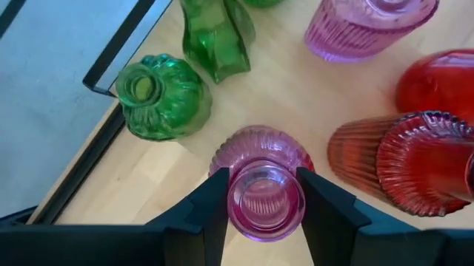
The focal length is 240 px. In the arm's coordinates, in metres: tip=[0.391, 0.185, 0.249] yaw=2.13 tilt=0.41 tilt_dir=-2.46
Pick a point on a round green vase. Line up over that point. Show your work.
Round green vase: pixel (160, 96)
Spot straight below the gripper: (261, 176)
Error right in the image ≈ -0.062 m
Error up in the image ≈ 0.047 m
Image right, in the arm's axes = (cos(yaw), sin(yaw)) = (cos(2.13), sin(2.13)) = (-0.531, 0.848)
Image up, in the arm's axes = (-sin(yaw), cos(yaw)) = (-0.848, -0.531)
Move = error right * image right + error up * image up = -0.062 * (-0.531, 0.848) + 0.047 * (-0.848, -0.531) = (-0.007, -0.078) m
Target = tip + move = (0.391, 0.185) + (-0.007, -0.078) = (0.384, 0.107) m
Length of the move = sqrt((-0.007)^2 + (-0.078)^2) = 0.078 m
Already lined up (within 0.02 m)? 0.078 >= 0.02, so no
